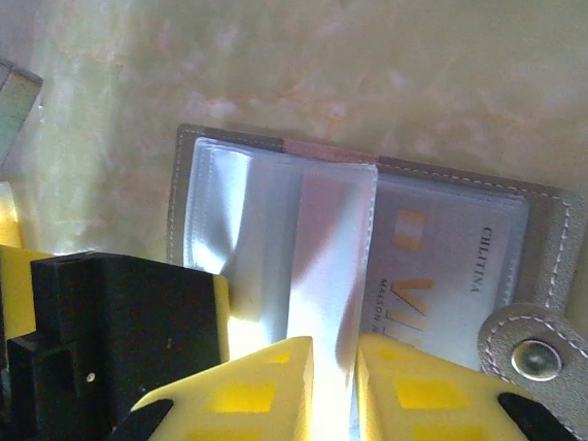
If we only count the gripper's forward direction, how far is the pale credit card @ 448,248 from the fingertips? around 3 centimetres
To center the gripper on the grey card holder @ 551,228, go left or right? right
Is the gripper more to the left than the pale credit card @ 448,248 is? yes
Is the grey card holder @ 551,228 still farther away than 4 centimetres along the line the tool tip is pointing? no
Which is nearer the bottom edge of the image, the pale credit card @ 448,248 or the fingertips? the fingertips
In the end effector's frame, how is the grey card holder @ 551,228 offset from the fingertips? 6 centimetres to the right, then 2 centimetres up, then 2 centimetres forward
